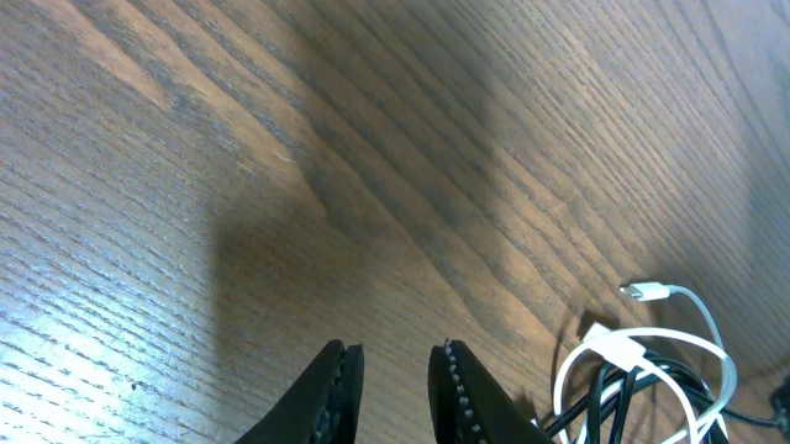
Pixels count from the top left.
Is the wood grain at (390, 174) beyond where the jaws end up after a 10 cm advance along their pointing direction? no
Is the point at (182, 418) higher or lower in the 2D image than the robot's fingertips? lower
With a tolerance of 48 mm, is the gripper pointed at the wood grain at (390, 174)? yes
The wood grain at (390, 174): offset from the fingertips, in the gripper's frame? left: 0.2 cm / up: 2.1 cm / forward: 7.6 cm
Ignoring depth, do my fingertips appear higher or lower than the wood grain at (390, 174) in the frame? lower
